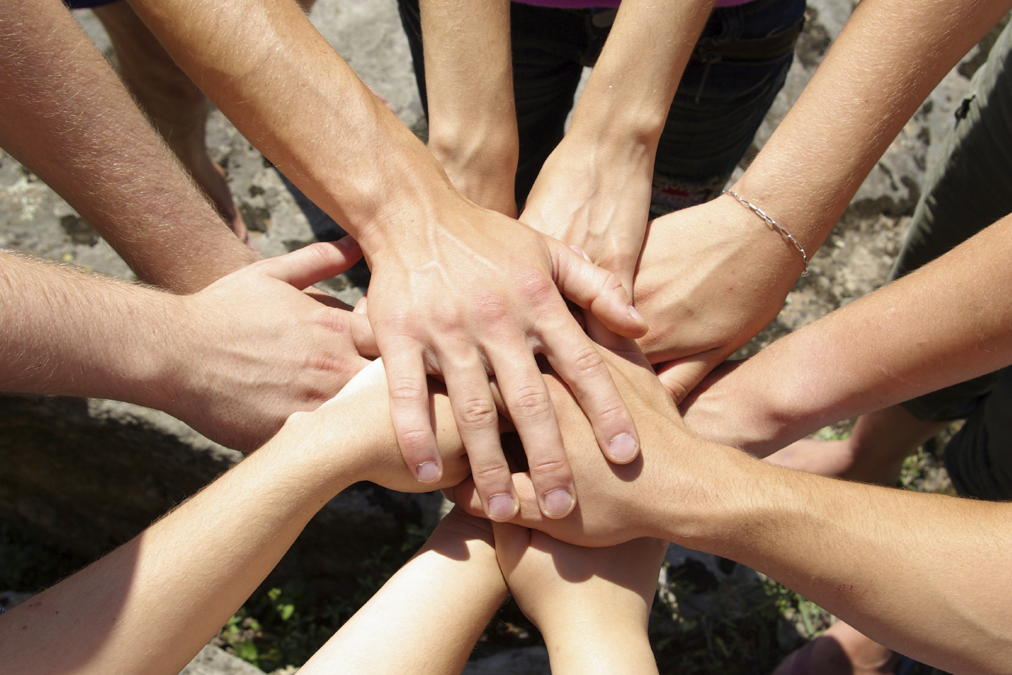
Input: what is distance of the silver chain bracelet to the camera
Answer in inches. Round it.
Output: 22
